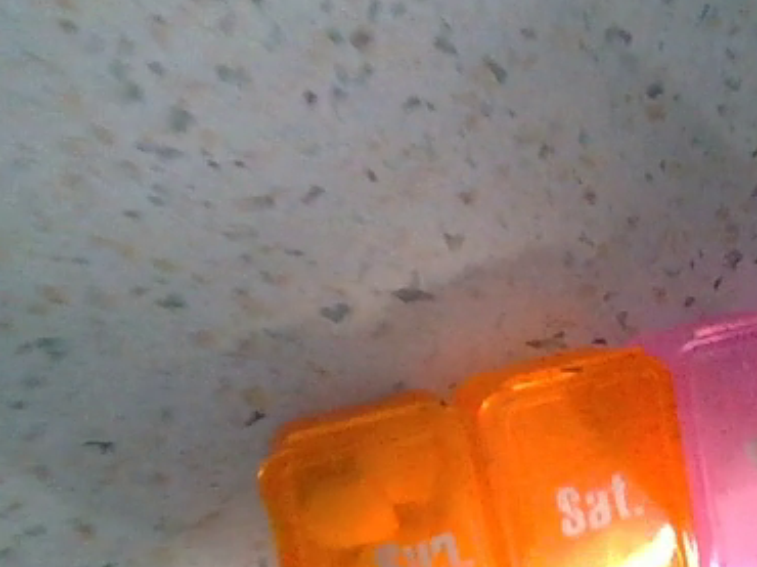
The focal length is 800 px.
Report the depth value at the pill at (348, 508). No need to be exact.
about 4 in
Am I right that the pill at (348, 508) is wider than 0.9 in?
no
